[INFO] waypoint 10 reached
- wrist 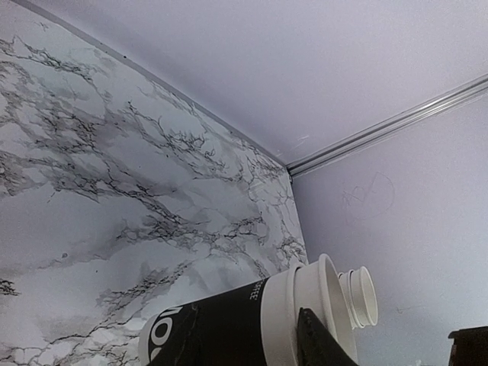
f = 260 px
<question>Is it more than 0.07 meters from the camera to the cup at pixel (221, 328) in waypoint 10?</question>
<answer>yes</answer>
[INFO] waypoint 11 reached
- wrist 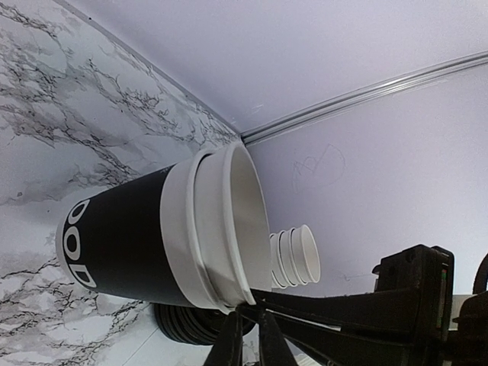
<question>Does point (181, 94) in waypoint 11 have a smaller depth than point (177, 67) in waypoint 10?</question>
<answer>no</answer>
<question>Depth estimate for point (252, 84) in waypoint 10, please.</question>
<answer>0.459 meters</answer>
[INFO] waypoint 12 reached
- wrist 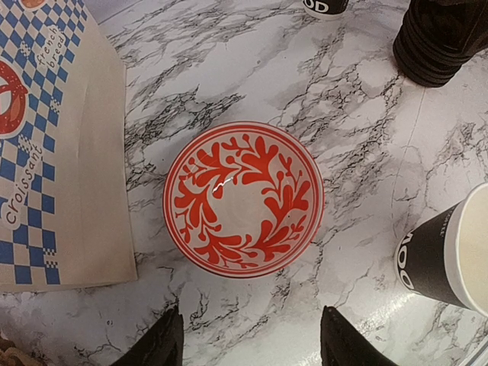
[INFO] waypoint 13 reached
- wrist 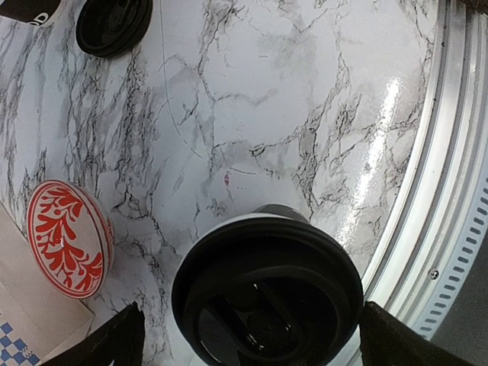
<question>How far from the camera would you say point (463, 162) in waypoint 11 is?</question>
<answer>0.489 meters</answer>
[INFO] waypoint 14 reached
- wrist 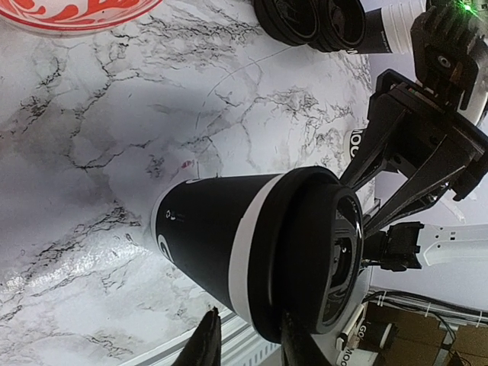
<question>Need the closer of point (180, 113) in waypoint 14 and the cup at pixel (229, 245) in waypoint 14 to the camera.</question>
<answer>the cup at pixel (229, 245) in waypoint 14</answer>
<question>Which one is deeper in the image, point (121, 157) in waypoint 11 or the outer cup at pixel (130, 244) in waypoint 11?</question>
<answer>point (121, 157) in waypoint 11</answer>
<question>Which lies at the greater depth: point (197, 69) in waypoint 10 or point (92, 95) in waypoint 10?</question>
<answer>point (197, 69) in waypoint 10</answer>
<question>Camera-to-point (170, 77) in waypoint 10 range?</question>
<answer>0.411 meters</answer>
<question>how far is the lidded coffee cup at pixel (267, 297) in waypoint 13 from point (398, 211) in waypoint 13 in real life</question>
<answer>0.168 meters</answer>
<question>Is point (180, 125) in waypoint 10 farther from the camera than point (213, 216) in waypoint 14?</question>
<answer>yes</answer>
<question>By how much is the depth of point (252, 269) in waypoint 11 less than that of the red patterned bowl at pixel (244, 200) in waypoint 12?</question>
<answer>0.061 meters</answer>
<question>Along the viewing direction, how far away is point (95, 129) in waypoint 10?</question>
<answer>0.251 meters</answer>
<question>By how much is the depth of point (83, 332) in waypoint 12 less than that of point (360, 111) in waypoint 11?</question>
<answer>0.441 meters</answer>
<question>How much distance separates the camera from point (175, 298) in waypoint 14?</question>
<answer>0.192 meters</answer>
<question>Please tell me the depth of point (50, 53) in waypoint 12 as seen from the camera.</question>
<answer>0.149 meters</answer>
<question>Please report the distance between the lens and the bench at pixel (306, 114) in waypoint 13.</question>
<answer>0.205 meters</answer>
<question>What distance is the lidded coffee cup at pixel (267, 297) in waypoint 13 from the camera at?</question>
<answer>0.092 meters</answer>
